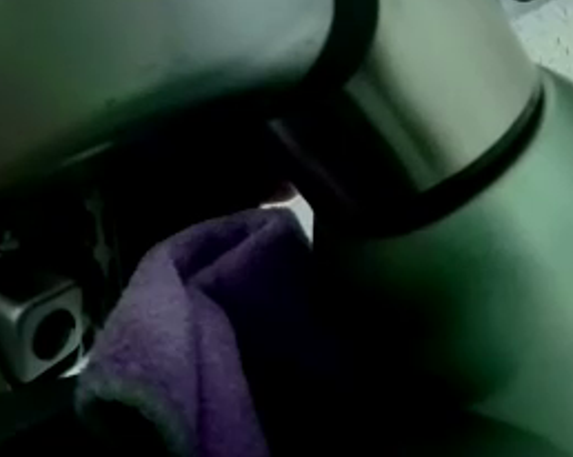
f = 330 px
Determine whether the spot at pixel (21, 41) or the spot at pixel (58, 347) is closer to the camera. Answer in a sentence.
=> Measured from the camera, the closer of the spot at pixel (21, 41) and the spot at pixel (58, 347) is the spot at pixel (21, 41).
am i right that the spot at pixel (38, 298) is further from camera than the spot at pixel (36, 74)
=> yep
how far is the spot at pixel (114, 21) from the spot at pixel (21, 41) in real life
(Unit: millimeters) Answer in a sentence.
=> The distance separating the spot at pixel (21, 41) and the spot at pixel (114, 21) is roughly 18 mm.
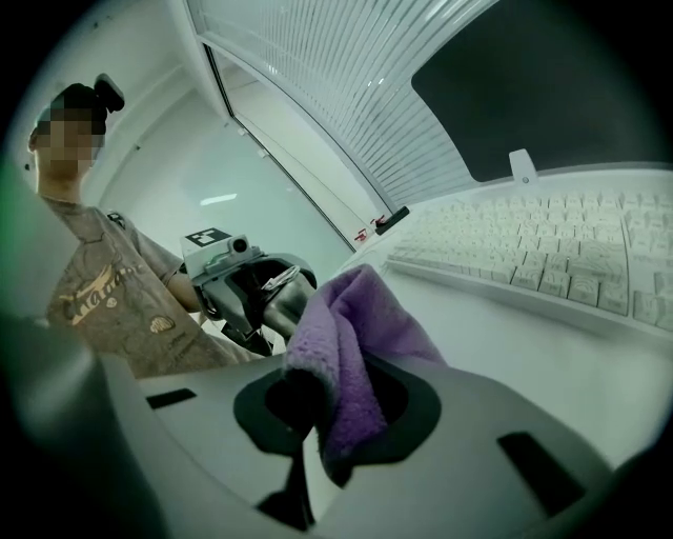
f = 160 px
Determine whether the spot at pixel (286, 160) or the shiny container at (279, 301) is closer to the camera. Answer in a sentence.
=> Measured from the camera, the closer of the spot at pixel (286, 160) and the shiny container at (279, 301) is the shiny container at (279, 301).
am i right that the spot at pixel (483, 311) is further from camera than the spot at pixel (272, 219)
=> nope
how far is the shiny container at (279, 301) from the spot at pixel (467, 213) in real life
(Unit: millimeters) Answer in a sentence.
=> The distance separating the spot at pixel (467, 213) and the shiny container at (279, 301) is roughly 250 mm.
